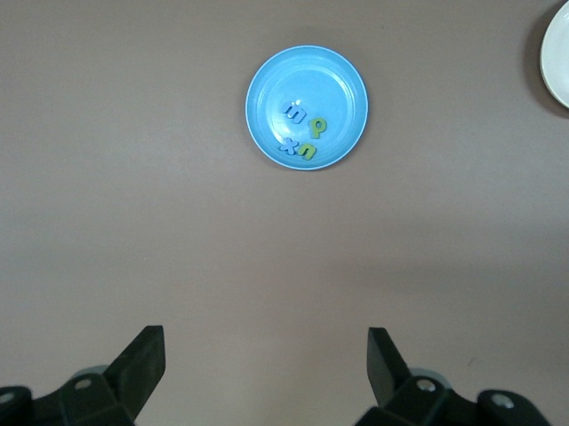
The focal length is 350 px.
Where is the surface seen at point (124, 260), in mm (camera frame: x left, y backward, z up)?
(295, -624, -79)

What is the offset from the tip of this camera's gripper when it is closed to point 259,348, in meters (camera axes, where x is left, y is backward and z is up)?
(0.041, -0.464, -0.179)

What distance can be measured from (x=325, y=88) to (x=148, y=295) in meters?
0.482

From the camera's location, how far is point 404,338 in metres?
0.614

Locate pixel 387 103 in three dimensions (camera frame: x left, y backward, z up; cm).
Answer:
(-16.7, -57.4, 19.0)

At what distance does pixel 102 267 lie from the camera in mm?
627

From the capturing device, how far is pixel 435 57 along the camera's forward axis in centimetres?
56.3

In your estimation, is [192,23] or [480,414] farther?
[192,23]

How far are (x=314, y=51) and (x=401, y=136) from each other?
0.200m

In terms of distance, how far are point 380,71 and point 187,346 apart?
23.37 inches

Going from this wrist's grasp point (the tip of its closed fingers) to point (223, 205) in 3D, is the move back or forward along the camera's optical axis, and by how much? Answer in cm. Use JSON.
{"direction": "forward", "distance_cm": 44.0}

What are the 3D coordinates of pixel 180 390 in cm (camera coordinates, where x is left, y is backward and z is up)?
(20.0, -64.4, -32.7)

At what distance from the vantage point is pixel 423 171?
1.912 feet

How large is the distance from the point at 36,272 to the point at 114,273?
14.8cm

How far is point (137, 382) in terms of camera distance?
124mm

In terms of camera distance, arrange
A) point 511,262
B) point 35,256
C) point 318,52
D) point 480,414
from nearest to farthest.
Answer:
point 480,414, point 318,52, point 511,262, point 35,256

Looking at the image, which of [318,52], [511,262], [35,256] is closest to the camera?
[318,52]

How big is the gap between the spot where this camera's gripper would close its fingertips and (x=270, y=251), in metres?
0.445

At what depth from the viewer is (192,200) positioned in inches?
23.87

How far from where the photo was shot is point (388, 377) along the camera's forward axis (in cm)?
11.8

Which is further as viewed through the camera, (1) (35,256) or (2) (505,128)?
(1) (35,256)

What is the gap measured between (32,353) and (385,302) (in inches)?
26.35

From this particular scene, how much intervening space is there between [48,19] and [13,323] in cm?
55.4

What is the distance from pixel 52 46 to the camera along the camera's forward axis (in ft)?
1.938

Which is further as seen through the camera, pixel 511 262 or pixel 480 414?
pixel 511 262

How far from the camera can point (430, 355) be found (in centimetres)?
61.5

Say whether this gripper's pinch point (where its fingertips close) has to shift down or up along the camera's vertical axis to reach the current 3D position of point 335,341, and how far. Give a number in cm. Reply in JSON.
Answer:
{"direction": "down", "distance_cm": 16.3}
